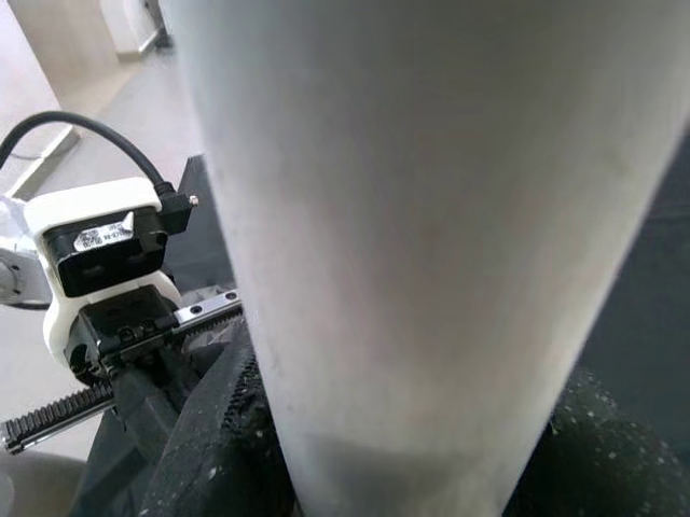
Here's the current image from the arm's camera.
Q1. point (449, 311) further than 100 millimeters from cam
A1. No.

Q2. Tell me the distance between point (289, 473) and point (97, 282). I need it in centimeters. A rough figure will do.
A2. The distance from point (289, 473) to point (97, 282) is 15 centimeters.

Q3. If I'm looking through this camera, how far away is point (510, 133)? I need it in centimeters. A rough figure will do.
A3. Measured from the camera, point (510, 133) is 4 centimeters away.

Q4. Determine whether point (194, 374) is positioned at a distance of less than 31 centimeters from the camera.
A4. Yes.

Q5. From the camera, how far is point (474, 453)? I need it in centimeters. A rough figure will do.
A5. In this image, the depth of point (474, 453) is roughly 6 centimeters.

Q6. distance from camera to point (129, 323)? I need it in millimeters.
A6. From the lens, point (129, 323) is about 192 millimeters away.

